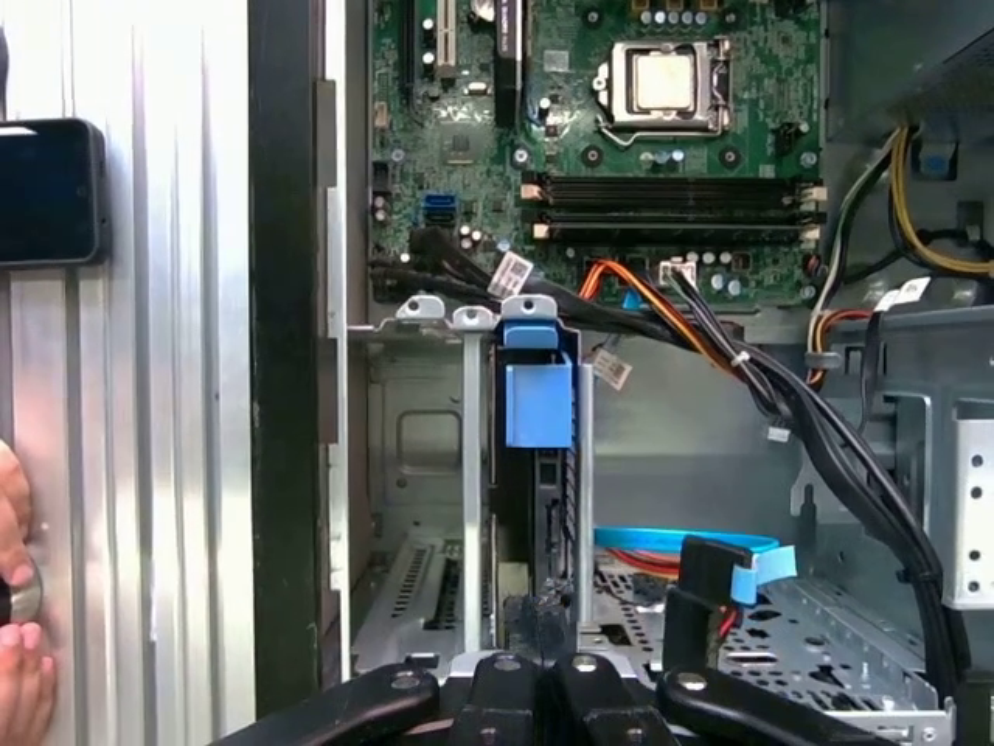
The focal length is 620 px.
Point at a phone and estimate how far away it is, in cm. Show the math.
Pixel: (53, 167)
Edges: (55, 120), (55, 266)
Span in pixels = 266 − 120 = 146 px
True span ≈ 8.0 cm
Depth = focal length × true span / span in pixels = 620 × 8.0 / 146 = 34.0 cm
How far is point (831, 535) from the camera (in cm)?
33.0
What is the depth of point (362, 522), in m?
0.318
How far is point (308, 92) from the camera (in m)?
0.176
